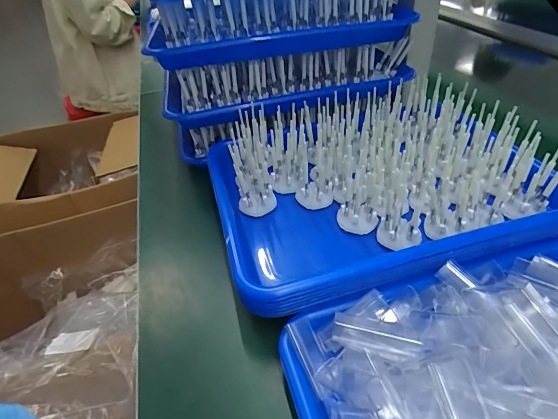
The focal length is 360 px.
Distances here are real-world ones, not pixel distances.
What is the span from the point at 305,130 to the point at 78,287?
686 mm

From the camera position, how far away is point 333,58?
47.3 cm

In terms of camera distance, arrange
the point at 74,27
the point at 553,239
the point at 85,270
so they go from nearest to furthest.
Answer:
1. the point at 553,239
2. the point at 85,270
3. the point at 74,27

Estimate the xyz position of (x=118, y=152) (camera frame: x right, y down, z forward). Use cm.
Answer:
(-54.8, -19.4, 124.9)

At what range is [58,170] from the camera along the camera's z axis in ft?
3.721

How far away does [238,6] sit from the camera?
1.461ft

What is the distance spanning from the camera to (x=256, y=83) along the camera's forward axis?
0.461 m

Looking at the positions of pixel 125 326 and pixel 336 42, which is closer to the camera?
pixel 336 42

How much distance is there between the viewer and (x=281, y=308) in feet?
0.949

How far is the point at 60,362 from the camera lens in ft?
1.745

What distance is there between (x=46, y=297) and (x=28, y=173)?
0.512 meters

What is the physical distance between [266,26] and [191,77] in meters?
0.115

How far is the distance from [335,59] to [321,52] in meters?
0.022

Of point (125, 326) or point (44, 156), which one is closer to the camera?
point (125, 326)

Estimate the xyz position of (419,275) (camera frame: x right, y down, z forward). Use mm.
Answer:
(116, 54, 300)

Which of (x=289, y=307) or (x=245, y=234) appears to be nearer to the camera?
(x=289, y=307)

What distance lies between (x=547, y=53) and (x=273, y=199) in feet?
4.565

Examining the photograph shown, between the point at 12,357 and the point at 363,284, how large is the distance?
54.7 cm

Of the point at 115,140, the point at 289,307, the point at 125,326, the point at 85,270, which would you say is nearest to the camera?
the point at 289,307

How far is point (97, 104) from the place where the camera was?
4.028 ft

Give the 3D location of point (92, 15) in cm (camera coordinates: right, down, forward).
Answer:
(-54.0, -56.3, 106.0)

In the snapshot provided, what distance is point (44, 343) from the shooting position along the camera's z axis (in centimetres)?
56.2

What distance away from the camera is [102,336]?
22.37 inches
